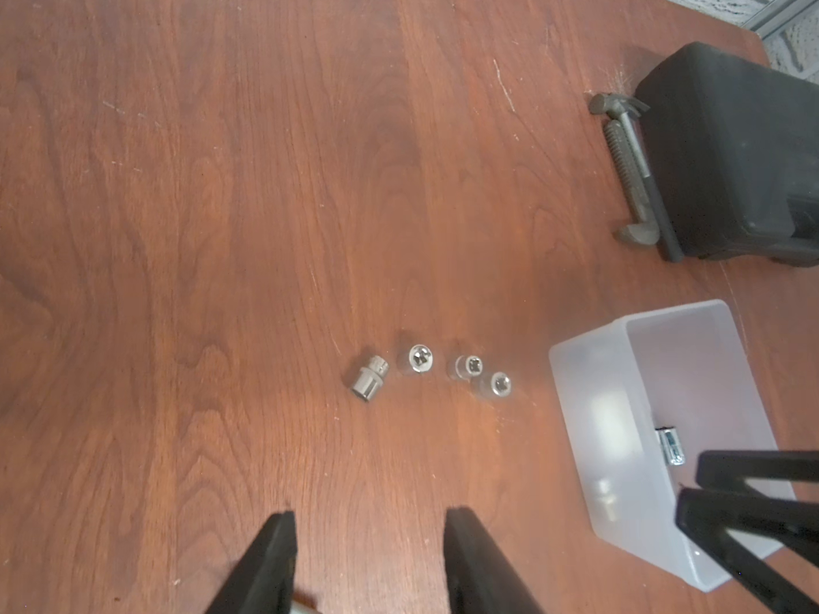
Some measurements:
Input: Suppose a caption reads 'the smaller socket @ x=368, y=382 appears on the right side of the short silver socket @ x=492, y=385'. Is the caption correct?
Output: no
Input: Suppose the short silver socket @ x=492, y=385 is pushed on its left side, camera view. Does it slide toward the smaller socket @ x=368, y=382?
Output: no
